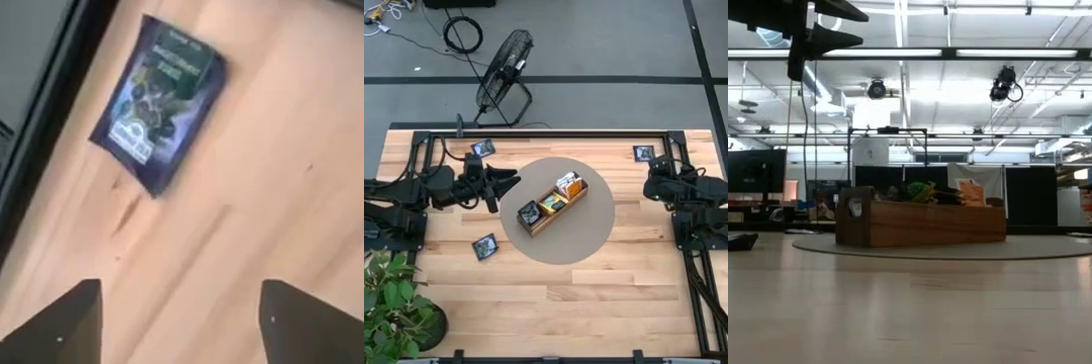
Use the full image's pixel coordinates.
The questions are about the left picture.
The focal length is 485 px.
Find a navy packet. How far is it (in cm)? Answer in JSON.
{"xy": [157, 103], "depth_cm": 24.6}
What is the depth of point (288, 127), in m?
0.20
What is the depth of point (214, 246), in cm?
22.3
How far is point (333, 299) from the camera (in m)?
0.18
